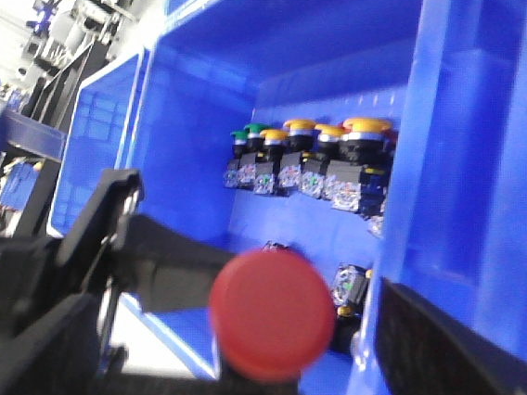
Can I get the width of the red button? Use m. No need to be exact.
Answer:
0.03
